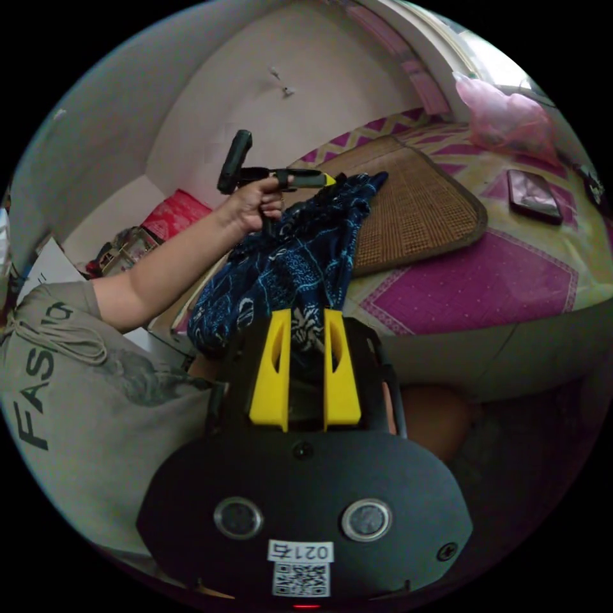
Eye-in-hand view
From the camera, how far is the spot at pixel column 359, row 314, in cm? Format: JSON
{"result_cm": 21.4}

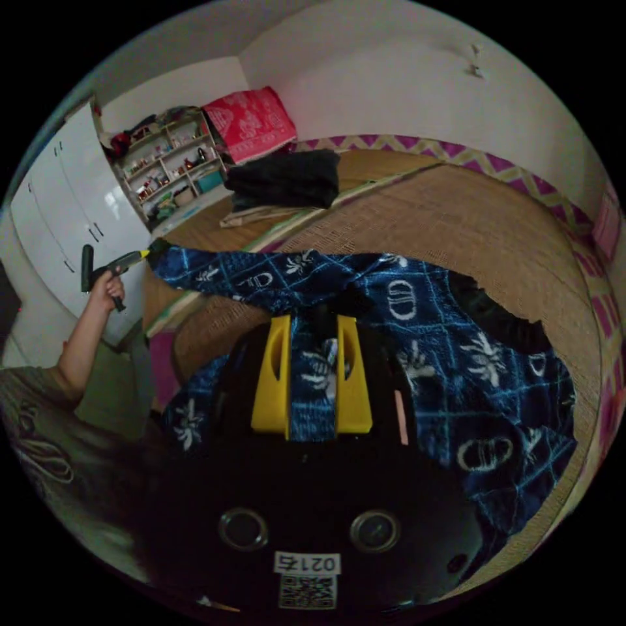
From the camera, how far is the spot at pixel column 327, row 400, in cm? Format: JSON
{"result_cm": 21.4}

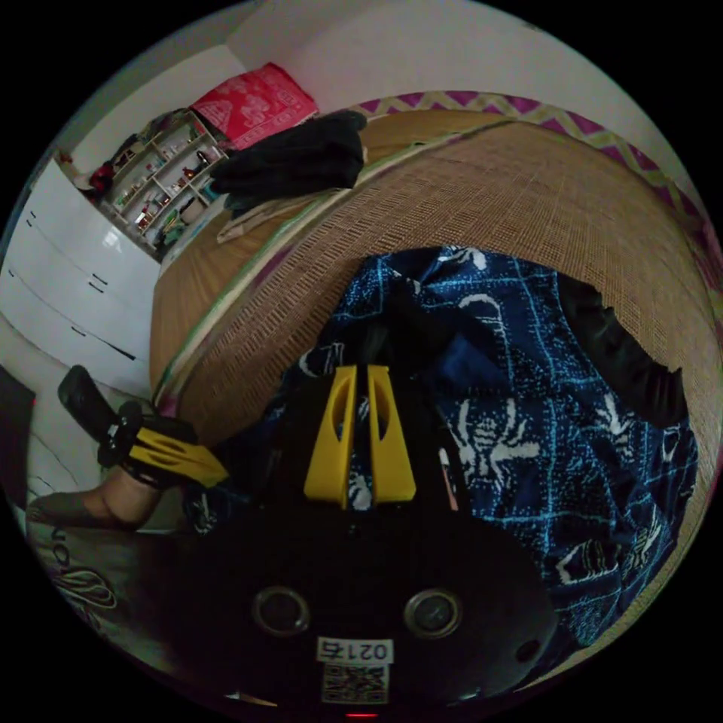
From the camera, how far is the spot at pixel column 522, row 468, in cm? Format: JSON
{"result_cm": 11.9}

